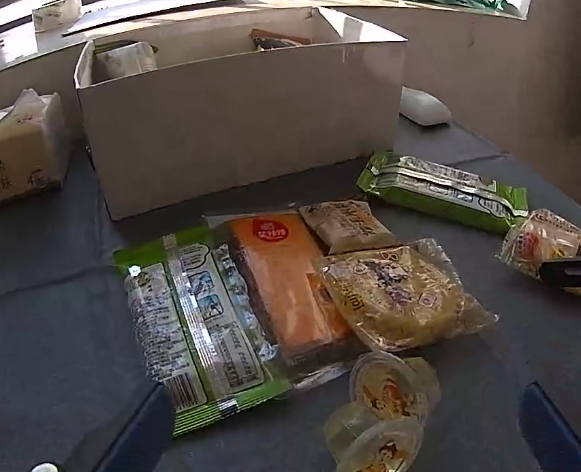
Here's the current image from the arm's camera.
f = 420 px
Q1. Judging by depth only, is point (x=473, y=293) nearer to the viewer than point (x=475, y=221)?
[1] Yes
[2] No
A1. [1] Yes

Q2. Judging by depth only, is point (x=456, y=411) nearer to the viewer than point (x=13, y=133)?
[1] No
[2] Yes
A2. [2] Yes

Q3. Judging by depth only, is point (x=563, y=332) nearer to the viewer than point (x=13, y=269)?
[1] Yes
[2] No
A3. [1] Yes

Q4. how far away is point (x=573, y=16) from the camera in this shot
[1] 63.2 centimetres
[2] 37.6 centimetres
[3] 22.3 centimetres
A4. [1] 63.2 centimetres

